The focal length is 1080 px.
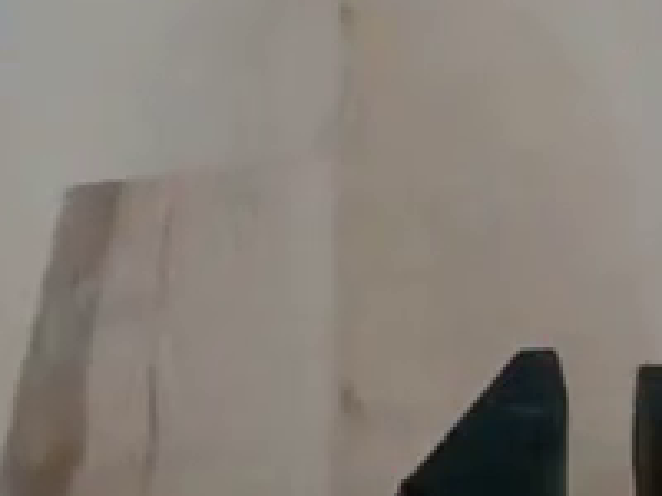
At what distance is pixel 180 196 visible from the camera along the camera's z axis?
174mm

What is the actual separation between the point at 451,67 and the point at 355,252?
0.041 m

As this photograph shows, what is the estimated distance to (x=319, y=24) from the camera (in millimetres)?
194

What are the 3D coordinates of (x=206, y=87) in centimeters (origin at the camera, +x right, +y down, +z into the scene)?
(-2.0, -2.8, 18.9)

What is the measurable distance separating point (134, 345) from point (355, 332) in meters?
0.032

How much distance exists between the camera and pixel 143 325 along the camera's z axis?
16.0 centimetres

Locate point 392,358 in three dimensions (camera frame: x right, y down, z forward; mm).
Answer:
(9, 15, 147)

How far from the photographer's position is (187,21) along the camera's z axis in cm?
20.1

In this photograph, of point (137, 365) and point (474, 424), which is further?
point (137, 365)

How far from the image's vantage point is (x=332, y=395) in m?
0.146

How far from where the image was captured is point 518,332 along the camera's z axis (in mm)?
145

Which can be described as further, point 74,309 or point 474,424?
point 74,309

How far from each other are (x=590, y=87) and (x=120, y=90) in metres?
0.081

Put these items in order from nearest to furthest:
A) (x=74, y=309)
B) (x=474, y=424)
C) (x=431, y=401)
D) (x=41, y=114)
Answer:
(x=474, y=424) → (x=431, y=401) → (x=74, y=309) → (x=41, y=114)

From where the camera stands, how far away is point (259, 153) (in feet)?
0.579

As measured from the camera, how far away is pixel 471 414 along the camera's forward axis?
9.0cm

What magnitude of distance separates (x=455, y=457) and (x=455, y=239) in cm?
8.0

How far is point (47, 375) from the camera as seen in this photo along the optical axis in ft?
0.518

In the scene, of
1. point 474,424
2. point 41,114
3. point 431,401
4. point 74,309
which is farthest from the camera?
point 41,114

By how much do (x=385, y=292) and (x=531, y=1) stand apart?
0.215 ft

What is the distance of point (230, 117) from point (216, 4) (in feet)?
0.099

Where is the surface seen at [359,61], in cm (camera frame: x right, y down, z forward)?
(0.5, -3.2, 18.5)
